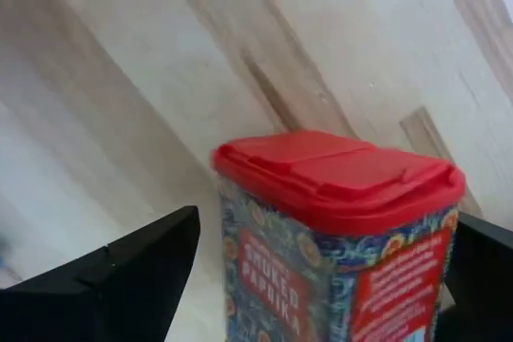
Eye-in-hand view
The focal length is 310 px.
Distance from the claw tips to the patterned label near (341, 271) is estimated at 4.8 cm.
